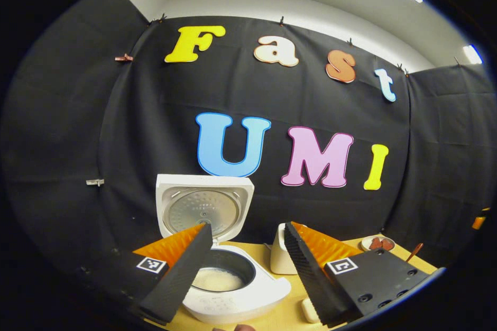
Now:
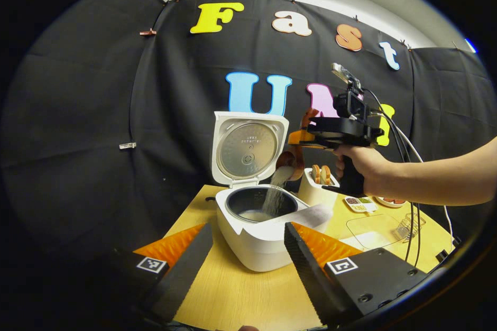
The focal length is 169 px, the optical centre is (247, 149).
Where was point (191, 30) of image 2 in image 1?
[165, 58]
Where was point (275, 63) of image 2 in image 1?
[253, 101]
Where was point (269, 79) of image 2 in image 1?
[244, 121]
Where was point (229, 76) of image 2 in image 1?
[199, 118]
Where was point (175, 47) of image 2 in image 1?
[147, 77]
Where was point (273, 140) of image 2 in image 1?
[233, 206]
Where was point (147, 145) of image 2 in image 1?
[115, 183]
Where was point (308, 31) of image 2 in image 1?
[294, 60]
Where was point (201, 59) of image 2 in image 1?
[172, 94]
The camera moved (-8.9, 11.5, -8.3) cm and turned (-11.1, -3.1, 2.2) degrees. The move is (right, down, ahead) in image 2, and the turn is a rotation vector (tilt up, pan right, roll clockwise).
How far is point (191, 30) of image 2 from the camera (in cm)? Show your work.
In image 1: (165, 58)
Lens distortion: too large to triangulate
Estimated depth ≈ 67.1 cm
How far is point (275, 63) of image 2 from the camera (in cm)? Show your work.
In image 1: (253, 101)
Lens distortion: too large to triangulate
Estimated depth ≈ 74.6 cm
